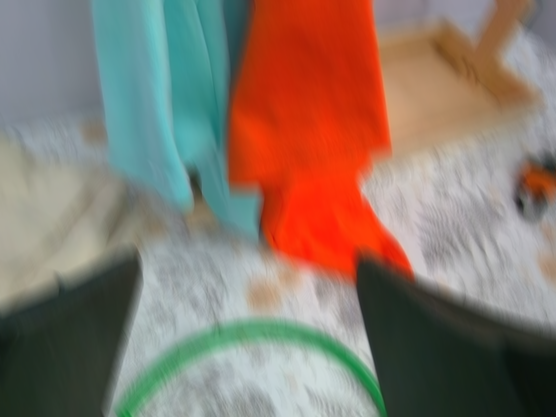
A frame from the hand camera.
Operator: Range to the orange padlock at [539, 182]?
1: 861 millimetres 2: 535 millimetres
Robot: 2
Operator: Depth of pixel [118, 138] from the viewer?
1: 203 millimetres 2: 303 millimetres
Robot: 1
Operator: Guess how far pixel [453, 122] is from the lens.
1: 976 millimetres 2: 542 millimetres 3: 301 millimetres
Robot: 2
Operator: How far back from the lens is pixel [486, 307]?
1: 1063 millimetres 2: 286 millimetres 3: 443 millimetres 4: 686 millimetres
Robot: 3
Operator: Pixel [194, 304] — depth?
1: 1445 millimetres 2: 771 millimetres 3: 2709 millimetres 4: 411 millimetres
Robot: 4
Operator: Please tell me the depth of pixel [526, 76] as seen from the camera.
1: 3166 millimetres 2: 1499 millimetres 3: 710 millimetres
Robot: 3
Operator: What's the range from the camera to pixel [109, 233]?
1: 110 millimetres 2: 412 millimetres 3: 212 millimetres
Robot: 2
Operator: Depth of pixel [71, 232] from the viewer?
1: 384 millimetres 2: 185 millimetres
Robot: 1
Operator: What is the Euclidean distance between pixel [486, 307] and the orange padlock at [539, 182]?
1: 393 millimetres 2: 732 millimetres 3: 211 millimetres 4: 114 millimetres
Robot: 3
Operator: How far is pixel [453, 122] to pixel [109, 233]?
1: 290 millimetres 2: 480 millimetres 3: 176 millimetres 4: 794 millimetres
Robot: 2
